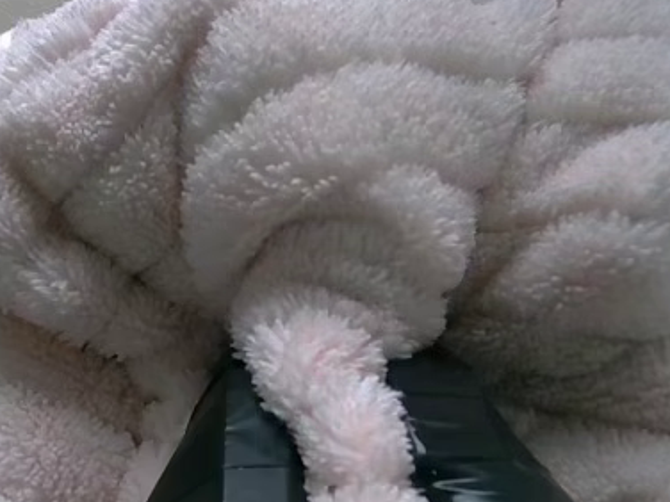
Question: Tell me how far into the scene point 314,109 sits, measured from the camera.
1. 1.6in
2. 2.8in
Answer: 2

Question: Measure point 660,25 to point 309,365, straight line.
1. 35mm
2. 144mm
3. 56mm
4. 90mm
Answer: 3

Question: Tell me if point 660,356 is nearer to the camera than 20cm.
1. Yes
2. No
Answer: 1

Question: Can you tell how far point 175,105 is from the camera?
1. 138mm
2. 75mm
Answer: 2

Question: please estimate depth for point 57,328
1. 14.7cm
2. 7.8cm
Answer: 2

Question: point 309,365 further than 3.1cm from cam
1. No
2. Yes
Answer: 2

